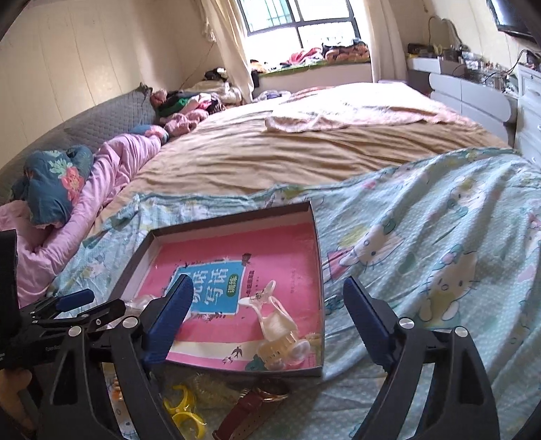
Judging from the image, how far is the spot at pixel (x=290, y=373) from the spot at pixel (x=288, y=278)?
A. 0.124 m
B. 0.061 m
A.
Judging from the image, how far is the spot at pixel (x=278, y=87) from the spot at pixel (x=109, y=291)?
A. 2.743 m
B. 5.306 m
A.
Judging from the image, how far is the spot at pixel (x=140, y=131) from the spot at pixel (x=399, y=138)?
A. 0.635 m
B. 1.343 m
B.
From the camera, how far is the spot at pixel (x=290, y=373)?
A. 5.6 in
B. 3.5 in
A.
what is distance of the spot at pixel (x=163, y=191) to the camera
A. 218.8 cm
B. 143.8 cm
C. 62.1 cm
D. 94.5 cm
C.
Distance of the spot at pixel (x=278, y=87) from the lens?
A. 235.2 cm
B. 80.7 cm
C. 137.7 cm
A.
